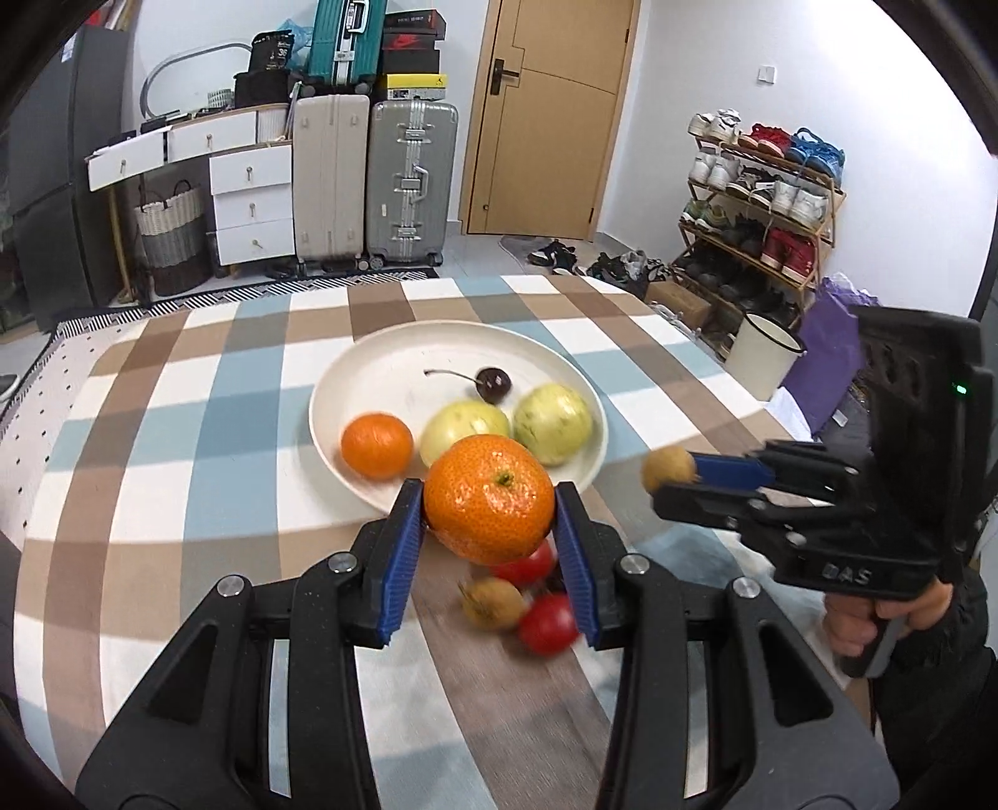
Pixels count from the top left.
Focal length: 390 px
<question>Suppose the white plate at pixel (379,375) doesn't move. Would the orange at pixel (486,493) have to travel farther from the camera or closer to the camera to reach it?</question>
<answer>farther</answer>
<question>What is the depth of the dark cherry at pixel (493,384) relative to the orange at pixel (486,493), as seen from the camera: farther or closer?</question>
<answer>farther</answer>
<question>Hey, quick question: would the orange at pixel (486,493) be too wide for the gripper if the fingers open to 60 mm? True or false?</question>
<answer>false</answer>
